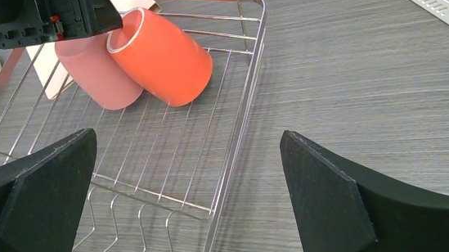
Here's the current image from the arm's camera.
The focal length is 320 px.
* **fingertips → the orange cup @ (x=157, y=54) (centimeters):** 19
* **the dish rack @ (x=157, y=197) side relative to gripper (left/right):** left
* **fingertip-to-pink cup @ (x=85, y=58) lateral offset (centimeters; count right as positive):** -11
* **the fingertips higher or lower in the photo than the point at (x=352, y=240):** higher
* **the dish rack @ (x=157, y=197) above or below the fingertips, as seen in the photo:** below
